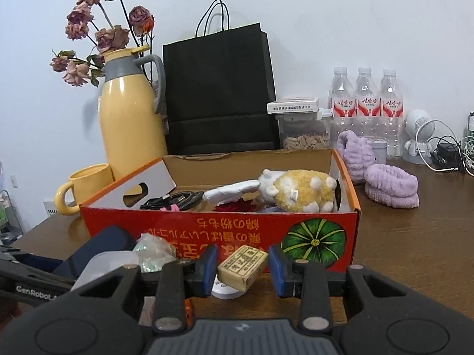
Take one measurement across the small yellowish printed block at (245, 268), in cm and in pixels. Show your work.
Real size: about 2.0 cm
Edge pixels: (229, 255), (257, 278)
Apparent size = sqrt((257 - 229)^2 + (278 - 255)^2) = 36 px
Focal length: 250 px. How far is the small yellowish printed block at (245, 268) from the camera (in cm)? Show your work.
Depth = focal length * real size / apparent size = 250 * 2.0 / 36 = 13.9 cm
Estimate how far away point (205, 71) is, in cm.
51.8
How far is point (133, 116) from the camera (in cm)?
44.7
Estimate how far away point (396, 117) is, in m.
0.50
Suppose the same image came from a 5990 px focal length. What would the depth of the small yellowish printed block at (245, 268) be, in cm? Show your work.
Depth = focal length * real size / apparent size = 5990 * 2.0 / 36 = 332.8 cm
